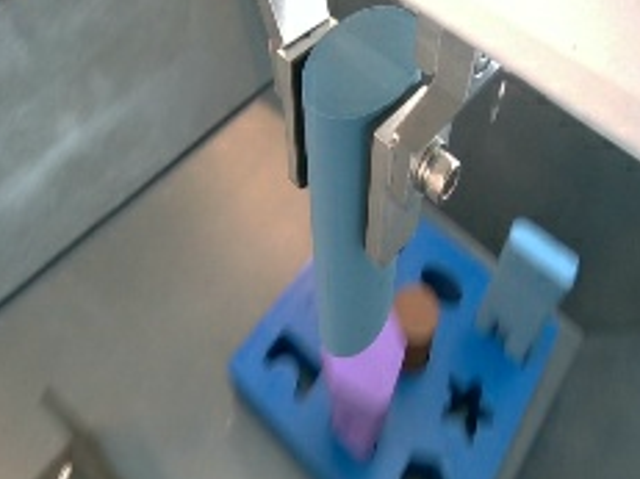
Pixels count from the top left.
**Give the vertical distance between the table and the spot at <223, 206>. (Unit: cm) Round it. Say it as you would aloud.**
zero centimetres

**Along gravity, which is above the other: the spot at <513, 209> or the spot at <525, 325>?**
the spot at <525, 325>

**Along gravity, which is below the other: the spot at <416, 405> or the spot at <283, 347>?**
the spot at <283, 347>

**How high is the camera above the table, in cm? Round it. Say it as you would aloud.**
forty-one centimetres

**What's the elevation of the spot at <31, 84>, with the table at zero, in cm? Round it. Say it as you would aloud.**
ten centimetres

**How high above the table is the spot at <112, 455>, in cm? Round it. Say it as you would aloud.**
zero centimetres

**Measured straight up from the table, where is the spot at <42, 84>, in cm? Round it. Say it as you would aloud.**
ten centimetres

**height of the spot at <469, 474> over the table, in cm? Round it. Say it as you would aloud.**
five centimetres

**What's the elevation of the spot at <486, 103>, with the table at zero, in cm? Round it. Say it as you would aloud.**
eleven centimetres

